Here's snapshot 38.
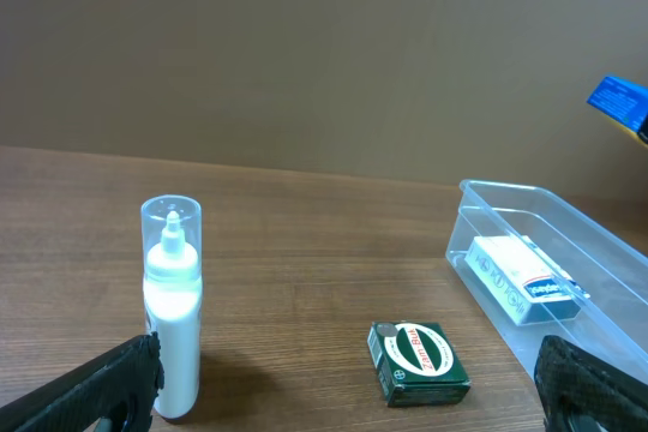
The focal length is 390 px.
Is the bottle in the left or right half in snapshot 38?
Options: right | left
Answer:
left
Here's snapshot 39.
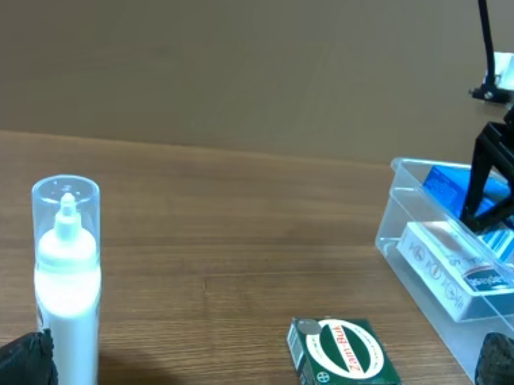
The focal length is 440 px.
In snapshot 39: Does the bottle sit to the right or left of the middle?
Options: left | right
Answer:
left
